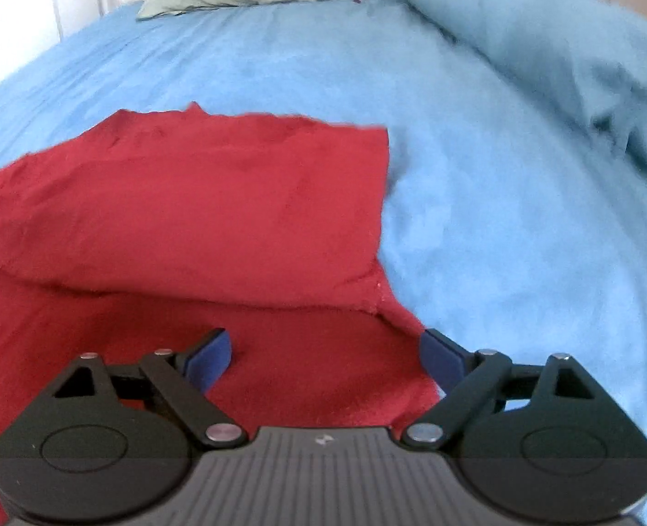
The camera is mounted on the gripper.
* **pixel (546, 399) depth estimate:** 2.5 in
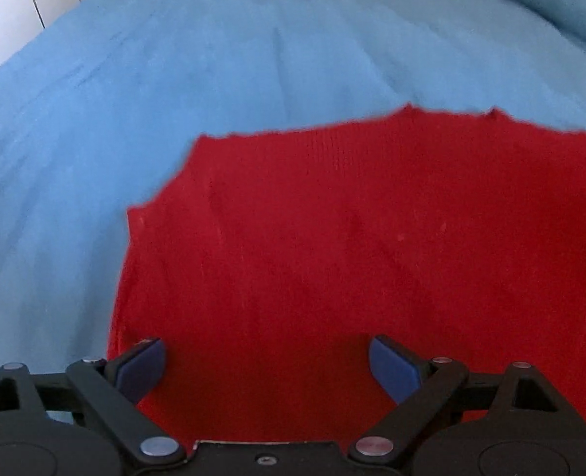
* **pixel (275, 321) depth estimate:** 6.2 in
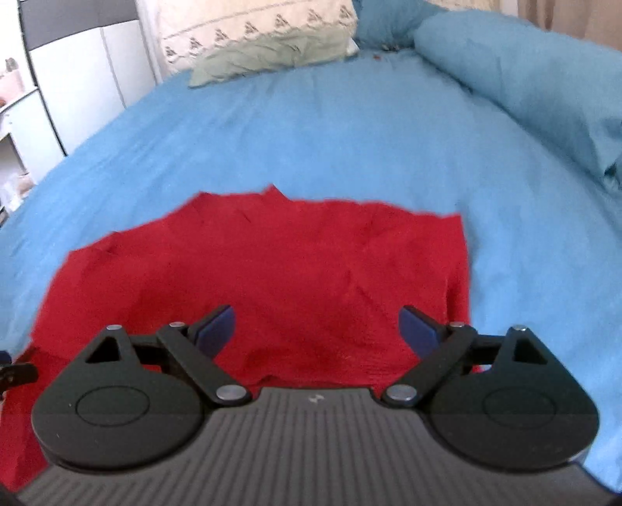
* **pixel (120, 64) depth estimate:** 36.2 in
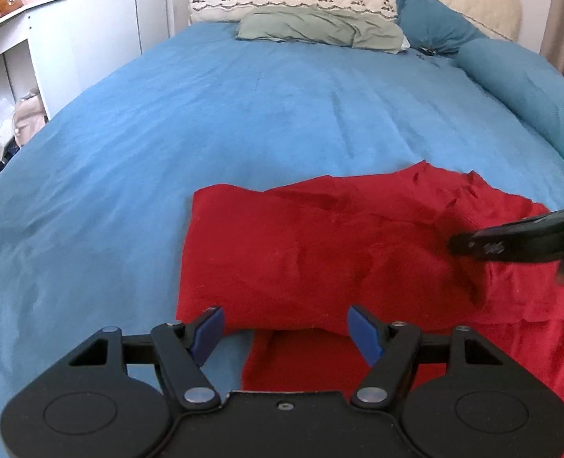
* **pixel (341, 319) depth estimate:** 7.5 in
